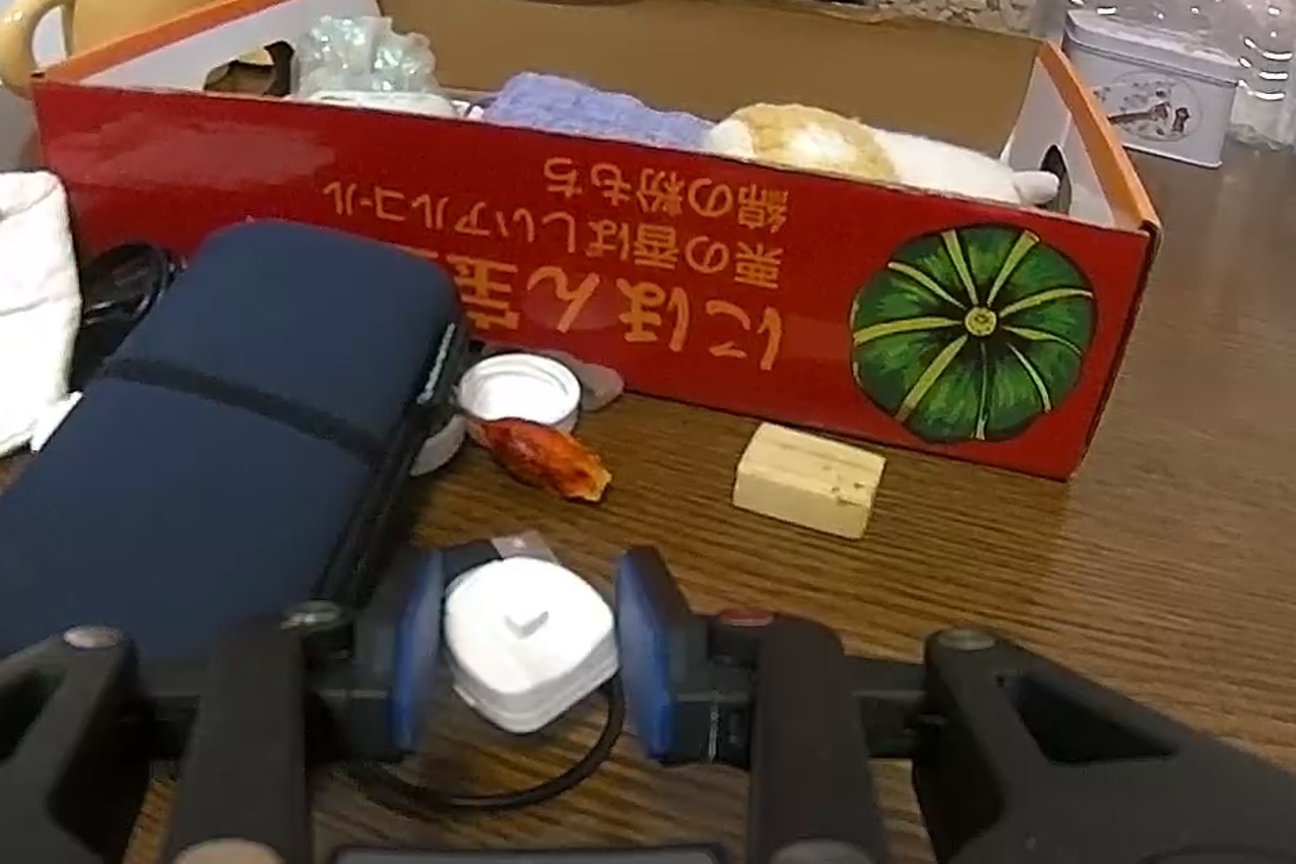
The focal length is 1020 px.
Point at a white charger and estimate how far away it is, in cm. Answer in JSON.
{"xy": [527, 637], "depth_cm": 13.4}
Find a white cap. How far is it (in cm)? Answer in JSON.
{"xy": [520, 392], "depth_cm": 25.2}
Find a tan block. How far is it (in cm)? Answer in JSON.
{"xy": [806, 480], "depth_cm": 21.9}
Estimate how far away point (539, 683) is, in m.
0.131
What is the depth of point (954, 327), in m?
0.226
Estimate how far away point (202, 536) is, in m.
0.170
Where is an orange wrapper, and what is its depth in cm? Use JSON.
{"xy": [547, 456], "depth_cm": 22.8}
